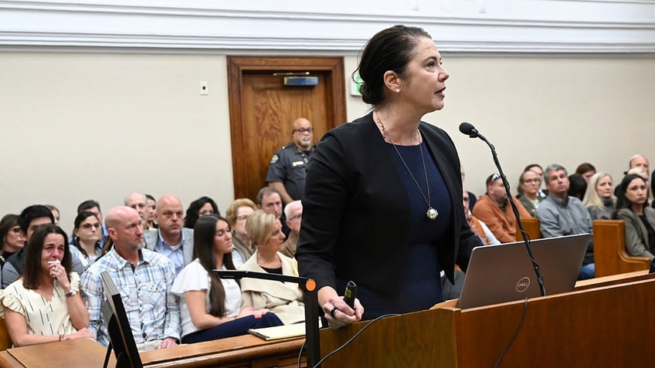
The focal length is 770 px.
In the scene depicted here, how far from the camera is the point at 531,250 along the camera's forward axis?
1.72 metres

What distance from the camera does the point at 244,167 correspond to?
272 inches

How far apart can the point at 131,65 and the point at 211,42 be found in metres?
0.71

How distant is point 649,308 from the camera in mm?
1754

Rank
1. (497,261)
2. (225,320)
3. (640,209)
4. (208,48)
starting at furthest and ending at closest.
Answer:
1. (208,48)
2. (640,209)
3. (225,320)
4. (497,261)

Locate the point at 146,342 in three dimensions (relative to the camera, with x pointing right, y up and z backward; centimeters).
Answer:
(-87, -77, -370)

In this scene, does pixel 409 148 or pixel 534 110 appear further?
pixel 534 110

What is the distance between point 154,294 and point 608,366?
260 cm

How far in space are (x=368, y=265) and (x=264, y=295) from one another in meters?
2.12

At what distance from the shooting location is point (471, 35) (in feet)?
25.7

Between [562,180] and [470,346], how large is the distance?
5.69 metres

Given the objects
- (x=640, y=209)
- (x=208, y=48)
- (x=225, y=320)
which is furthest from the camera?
(x=208, y=48)

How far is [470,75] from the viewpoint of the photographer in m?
7.95

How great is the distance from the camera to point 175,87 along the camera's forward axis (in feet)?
21.6

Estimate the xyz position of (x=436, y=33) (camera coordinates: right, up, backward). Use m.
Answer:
(1.08, 1.50, -7.64)

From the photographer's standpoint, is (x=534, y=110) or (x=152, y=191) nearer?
(x=152, y=191)

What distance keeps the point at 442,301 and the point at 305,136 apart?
191 inches

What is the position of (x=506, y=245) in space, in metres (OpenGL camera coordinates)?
(0.39, -0.13, -1.67)

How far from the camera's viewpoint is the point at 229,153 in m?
6.80

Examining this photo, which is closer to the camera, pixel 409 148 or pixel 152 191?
pixel 409 148

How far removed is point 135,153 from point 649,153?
585 centimetres

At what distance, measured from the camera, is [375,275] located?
190cm

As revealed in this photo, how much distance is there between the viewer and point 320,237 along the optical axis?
6.21ft
